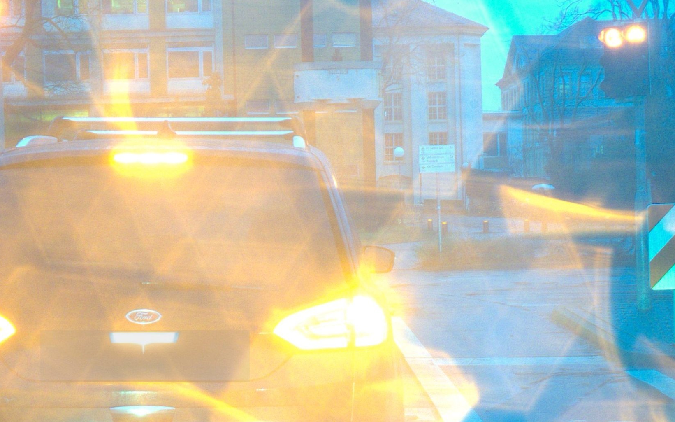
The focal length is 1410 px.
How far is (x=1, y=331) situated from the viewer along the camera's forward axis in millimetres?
4724

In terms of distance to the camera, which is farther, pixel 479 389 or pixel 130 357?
pixel 479 389

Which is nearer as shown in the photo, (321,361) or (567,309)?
(321,361)

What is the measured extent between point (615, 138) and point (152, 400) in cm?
855

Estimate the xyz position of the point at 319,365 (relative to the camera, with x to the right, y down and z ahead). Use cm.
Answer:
(-6, 52, 479)

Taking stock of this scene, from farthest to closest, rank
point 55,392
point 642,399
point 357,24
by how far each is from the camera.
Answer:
point 357,24
point 642,399
point 55,392

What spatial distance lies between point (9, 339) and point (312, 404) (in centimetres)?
104

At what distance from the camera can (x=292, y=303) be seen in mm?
4687

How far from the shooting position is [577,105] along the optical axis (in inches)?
493

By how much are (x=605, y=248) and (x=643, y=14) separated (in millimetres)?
3881

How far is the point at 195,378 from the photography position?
468cm

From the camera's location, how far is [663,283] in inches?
490

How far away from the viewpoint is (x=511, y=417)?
12470 millimetres

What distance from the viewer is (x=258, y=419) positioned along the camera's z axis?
4714 millimetres

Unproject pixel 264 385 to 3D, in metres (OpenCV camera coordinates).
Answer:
(-0.25, 0.58, 4.71)

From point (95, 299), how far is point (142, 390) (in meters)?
0.34

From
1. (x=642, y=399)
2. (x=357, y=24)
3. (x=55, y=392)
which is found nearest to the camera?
(x=55, y=392)

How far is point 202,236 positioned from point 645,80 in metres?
8.45

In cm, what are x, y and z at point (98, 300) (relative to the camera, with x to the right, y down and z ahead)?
(-80, 30, 468)

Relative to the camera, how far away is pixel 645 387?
1242 cm

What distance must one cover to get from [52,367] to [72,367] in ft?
0.25

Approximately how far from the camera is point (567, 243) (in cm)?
1259

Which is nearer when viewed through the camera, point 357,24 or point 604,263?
point 604,263
